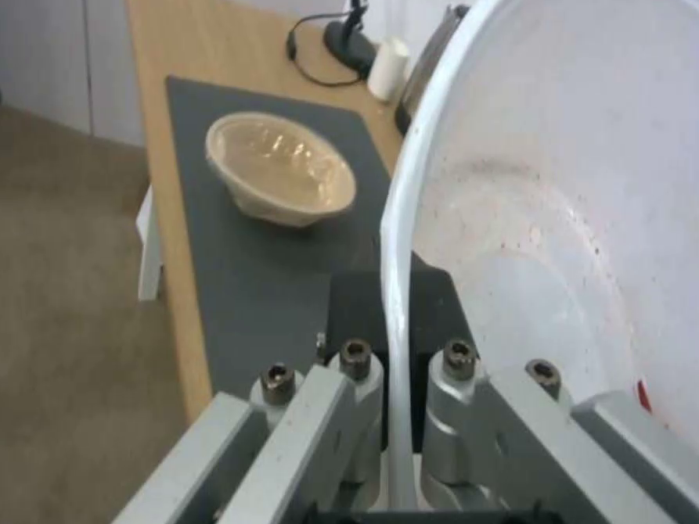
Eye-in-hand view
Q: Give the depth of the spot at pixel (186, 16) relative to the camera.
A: About 0.771 m.
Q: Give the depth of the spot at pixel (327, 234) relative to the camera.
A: About 0.609 m.
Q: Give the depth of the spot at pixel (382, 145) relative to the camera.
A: About 0.824 m.
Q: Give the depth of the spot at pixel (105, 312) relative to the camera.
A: About 1.213 m.
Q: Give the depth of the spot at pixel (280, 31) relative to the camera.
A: About 0.908 m.
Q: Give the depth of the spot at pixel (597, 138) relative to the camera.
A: About 0.183 m.
